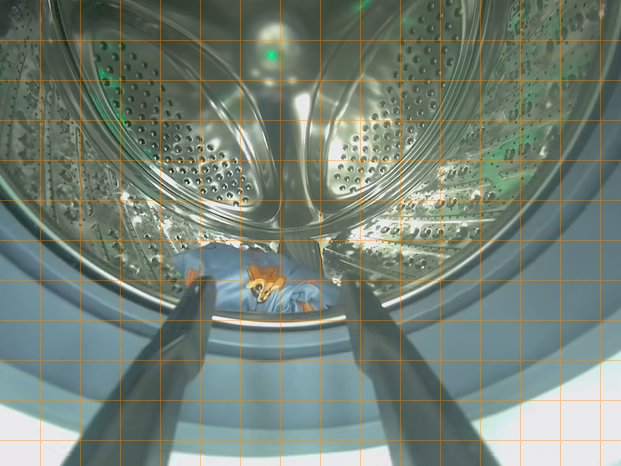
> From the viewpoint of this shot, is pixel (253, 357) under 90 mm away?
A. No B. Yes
A
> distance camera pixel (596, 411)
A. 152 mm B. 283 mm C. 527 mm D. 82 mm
A
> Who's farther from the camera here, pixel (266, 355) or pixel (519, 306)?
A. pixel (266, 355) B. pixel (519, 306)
A
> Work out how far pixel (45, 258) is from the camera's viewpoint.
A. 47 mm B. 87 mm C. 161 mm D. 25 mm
C
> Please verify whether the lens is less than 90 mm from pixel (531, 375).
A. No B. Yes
A
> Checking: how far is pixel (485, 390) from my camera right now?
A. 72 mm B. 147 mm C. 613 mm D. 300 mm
B
